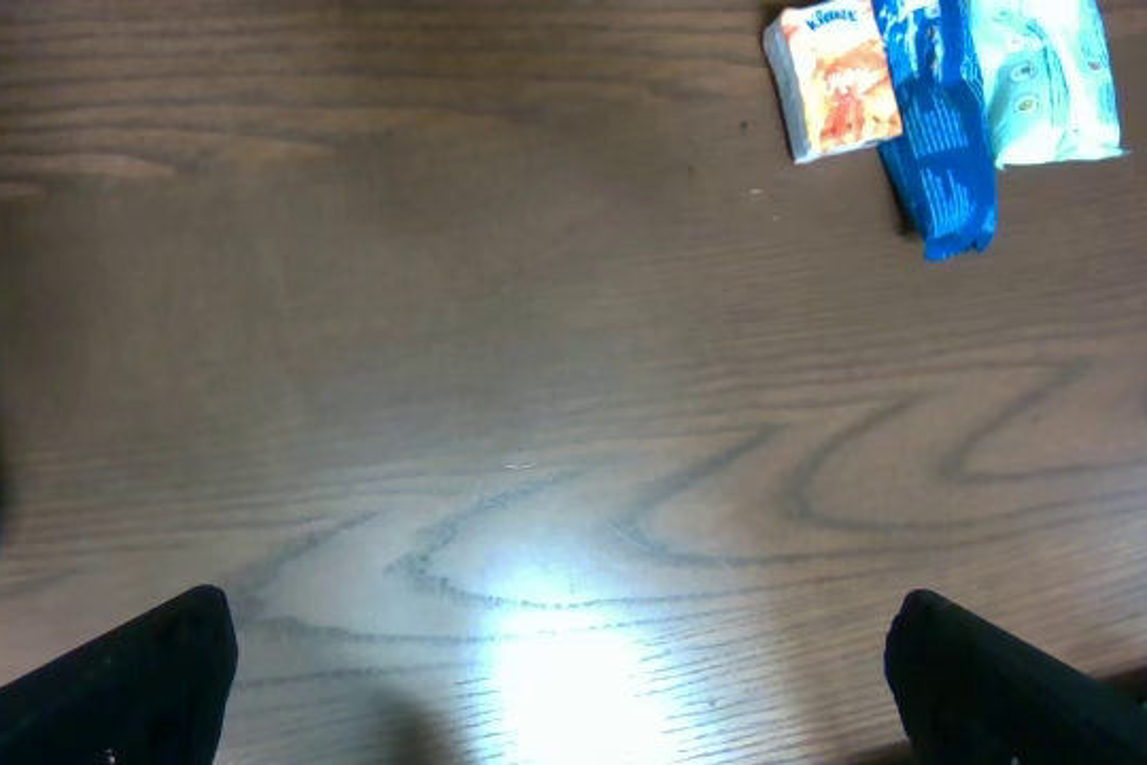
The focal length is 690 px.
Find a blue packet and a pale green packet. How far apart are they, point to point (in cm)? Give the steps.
Blue packet: pixel (937, 160), depth ~ 36.4 cm
Pale green packet: pixel (1035, 35), depth ~ 37.2 cm
Offset across the image ~ 9.3 cm
Depth offset = 37.2 - 36.4 = 0.8 cm
Straight-line distance = sqrt(offset across the image**2 + depth offset**2) = sqrt(9.3**2 + 0.8**2) = 9.3 cm
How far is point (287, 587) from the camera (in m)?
0.345
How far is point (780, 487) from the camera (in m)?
0.385
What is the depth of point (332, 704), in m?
0.351
